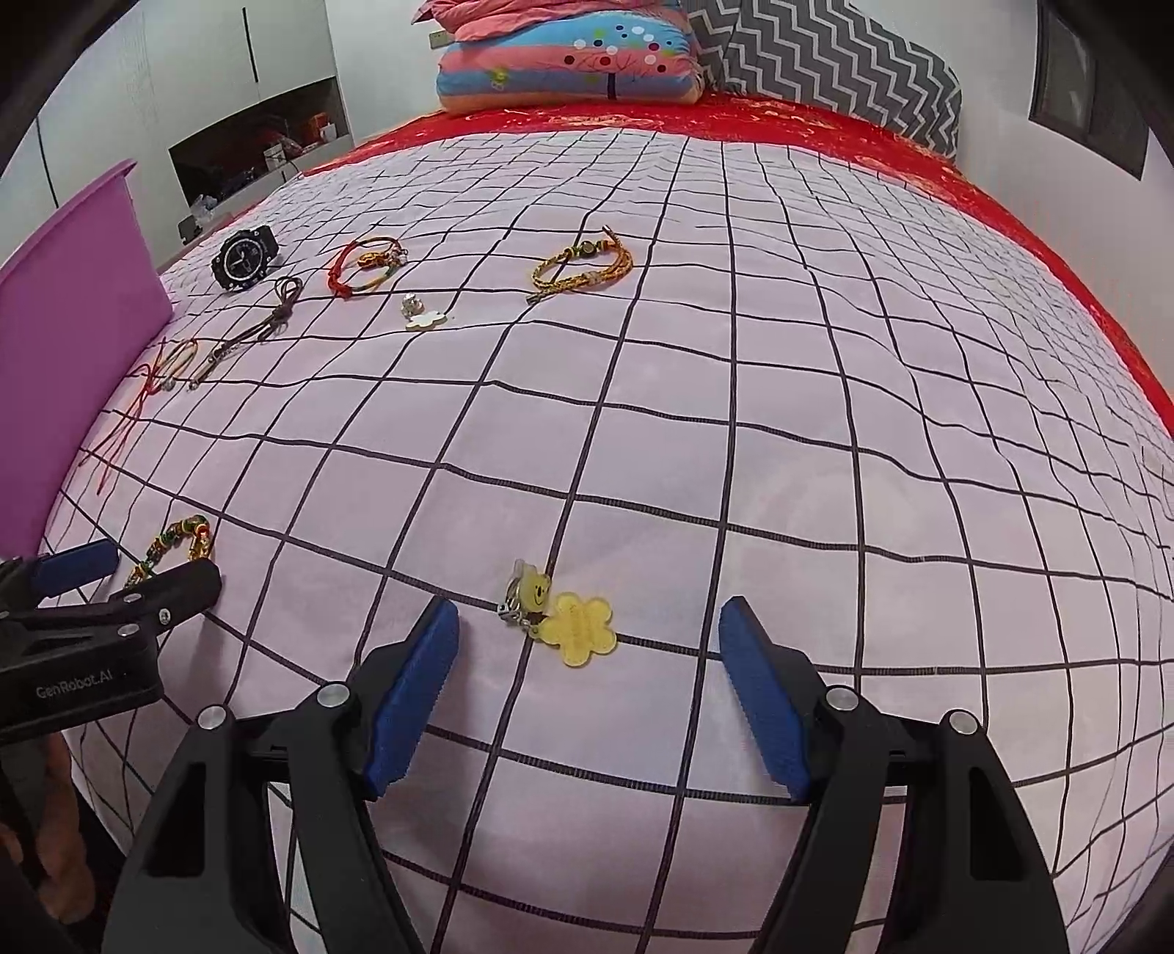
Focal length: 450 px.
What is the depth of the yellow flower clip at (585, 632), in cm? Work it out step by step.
Physical size: about 2.0 cm
Opposite edges: (553, 600), (606, 653)
Size in pixels = sqrt((606 - 553)^2 + (653 - 600)^2) = 75 px
Depth = focal length * physical size / size in pixels = 450 * 2.0 / 75 = 12.0 cm
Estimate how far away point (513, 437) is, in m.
0.148
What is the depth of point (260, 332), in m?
0.219
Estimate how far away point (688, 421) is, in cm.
15.0
